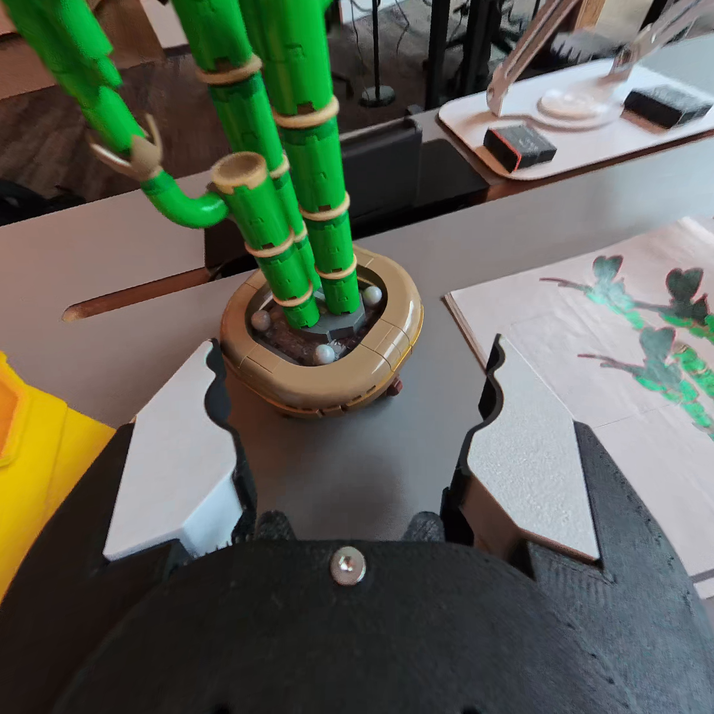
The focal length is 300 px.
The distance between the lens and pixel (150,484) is 6.7 cm.
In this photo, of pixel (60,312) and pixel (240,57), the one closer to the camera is pixel (240,57).
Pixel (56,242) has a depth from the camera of 29.5 cm.
